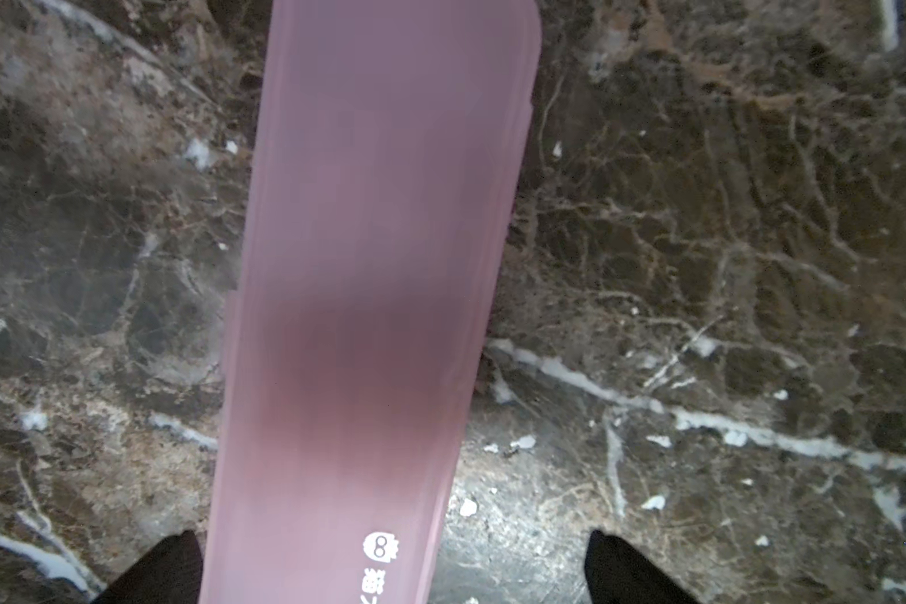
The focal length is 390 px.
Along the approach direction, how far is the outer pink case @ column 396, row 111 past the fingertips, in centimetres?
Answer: 6.0 centimetres
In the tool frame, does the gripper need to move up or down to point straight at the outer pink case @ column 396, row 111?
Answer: up
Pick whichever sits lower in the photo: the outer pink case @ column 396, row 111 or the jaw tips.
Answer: the jaw tips
